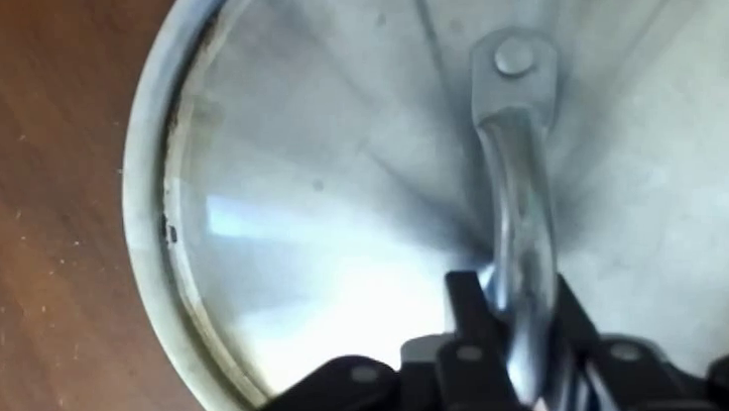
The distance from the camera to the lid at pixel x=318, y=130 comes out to 18.8 cm.
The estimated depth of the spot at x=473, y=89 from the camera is 18.1 cm.
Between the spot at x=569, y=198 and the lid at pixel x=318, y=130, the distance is 6.7 cm.
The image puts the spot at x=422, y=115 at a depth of 18.5 cm.
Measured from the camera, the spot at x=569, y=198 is 19.0 cm away.
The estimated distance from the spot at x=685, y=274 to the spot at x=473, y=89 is 7.6 cm.
